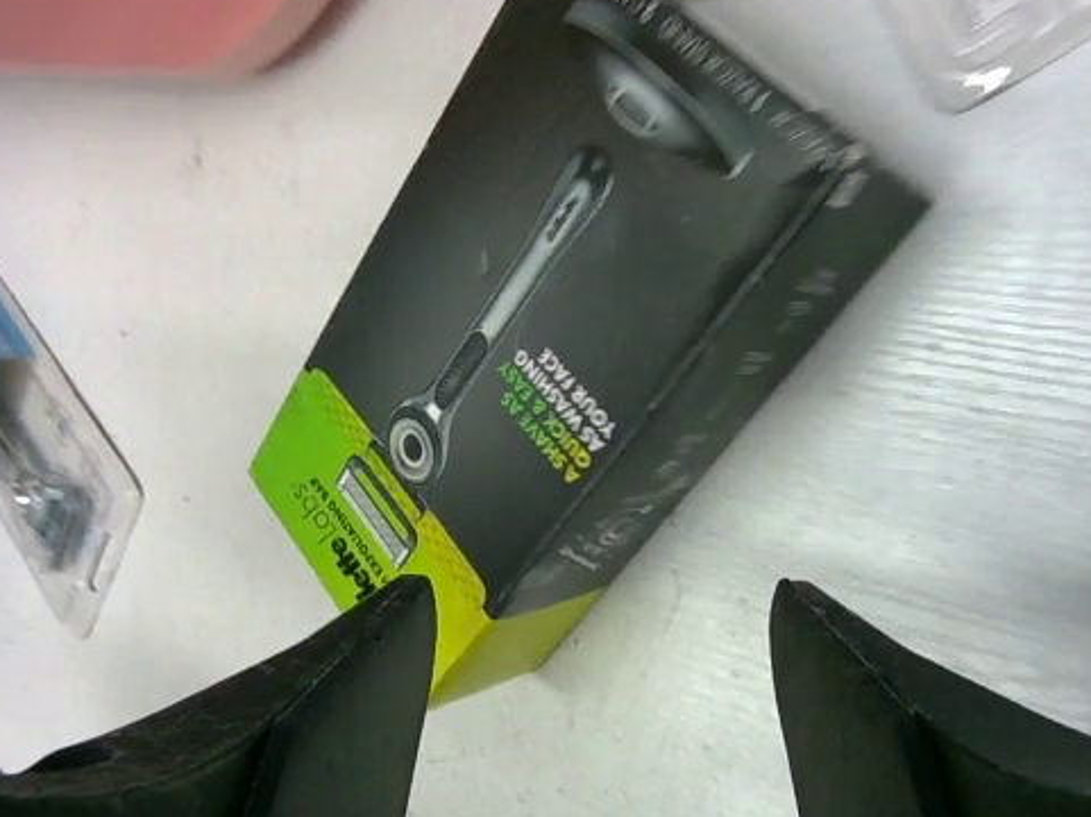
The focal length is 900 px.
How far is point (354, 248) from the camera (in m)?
0.323
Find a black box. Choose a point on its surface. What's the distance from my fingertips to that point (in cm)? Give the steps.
Where the fingertips would meet: pixel (585, 584), depth ≈ 14.9 cm
Black box: pixel (620, 237), depth ≈ 19.6 cm
Ahead = object depth - fingertip depth = 19.6 - 14.9 = 4.7 cm
Right of the fingertips ≈ 0.7 cm
Down from the fingertips ≈ -7.0 cm
Total distance = √(ahead² + right² + down²) = √(4.7² + 0.7² + (-7.0)²) = 8.5 cm
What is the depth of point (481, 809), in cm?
30.5
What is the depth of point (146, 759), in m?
0.072
